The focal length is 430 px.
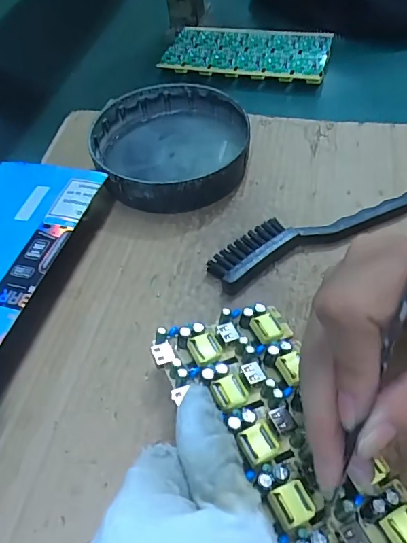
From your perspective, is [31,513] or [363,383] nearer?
[363,383]

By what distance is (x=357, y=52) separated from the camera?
1.591 ft

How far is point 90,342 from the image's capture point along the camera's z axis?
28.0 cm

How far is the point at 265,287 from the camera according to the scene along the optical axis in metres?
0.300

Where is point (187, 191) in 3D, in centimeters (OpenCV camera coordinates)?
(-1.2, -6.1, 32.8)

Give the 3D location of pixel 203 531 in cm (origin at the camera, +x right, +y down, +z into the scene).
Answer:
(0.0, 9.1, 15.2)

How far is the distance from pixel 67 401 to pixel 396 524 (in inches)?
7.18

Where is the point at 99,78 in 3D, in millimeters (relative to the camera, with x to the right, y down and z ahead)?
(-124, -229, 515)

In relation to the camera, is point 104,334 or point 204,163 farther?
point 204,163

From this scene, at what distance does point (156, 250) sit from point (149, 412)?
0.406 feet

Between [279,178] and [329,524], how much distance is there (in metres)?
0.256

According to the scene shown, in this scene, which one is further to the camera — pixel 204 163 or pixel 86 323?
pixel 204 163

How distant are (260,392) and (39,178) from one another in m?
0.229

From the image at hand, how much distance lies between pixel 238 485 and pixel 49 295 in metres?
0.191

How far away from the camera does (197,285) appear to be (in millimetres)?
307

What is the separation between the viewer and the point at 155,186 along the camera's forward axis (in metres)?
0.324

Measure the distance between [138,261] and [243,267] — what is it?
8.0cm

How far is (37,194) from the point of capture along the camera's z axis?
0.321m

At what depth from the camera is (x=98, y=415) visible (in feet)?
0.827

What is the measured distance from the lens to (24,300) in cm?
26.2

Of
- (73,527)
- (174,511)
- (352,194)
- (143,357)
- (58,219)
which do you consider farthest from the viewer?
(352,194)

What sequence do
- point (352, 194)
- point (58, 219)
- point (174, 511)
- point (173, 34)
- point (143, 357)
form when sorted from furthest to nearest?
point (173, 34) > point (352, 194) > point (58, 219) > point (143, 357) > point (174, 511)

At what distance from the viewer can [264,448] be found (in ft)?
0.680
